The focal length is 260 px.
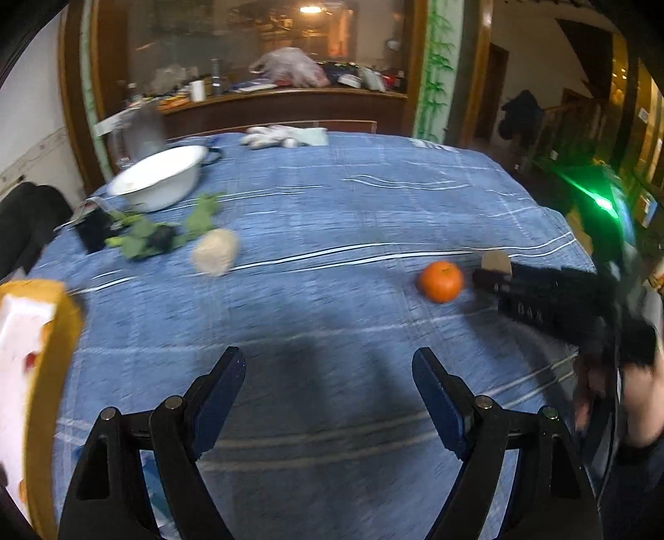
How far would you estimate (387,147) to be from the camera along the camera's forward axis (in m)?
0.42

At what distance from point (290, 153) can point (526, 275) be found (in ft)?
1.26

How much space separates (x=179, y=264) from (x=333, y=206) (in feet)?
0.58

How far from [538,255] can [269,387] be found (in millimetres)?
345

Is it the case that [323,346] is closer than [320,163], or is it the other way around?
[323,346]

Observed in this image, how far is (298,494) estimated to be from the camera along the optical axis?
0.340ft

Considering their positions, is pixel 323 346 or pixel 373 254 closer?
pixel 323 346

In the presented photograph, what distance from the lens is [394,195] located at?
0.31m

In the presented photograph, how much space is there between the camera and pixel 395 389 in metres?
0.15

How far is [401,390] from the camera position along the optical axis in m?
0.15

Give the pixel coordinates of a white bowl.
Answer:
[160, 177]

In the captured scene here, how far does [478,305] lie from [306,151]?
0.35 meters

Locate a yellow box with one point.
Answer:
[46,353]

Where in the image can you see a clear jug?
(141, 129)

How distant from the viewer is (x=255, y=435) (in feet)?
0.42

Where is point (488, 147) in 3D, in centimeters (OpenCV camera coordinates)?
(258.0, -217.0, 315.3)

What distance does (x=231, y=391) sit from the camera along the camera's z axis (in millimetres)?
91

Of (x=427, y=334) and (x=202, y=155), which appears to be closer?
(x=427, y=334)

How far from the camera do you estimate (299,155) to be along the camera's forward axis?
382 millimetres

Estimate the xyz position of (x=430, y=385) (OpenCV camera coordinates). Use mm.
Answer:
(40, 41, 88)

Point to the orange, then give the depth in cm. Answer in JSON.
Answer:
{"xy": [441, 281], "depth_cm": 18.6}
